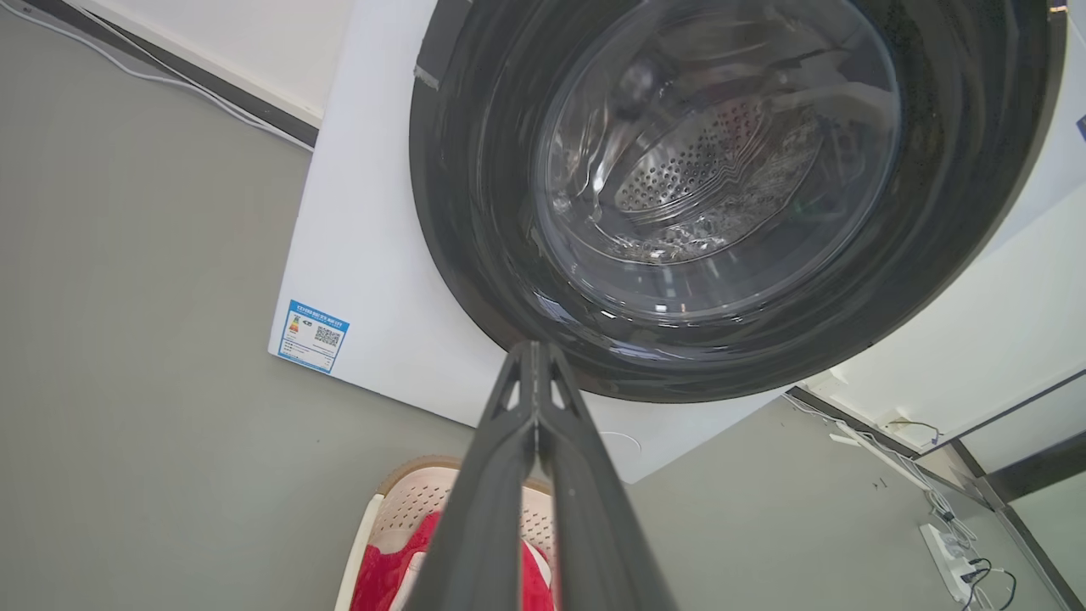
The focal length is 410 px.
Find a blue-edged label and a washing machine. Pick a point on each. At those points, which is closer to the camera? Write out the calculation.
Blue-edged label: at (315, 332), depth ~ 47.0 cm
Washing machine: at (676, 185), depth ~ 38.8 cm
Compare the depths: 38.8 < 47.0
Answer: washing machine
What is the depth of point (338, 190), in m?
0.362
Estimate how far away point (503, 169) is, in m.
0.333
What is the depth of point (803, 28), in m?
0.275
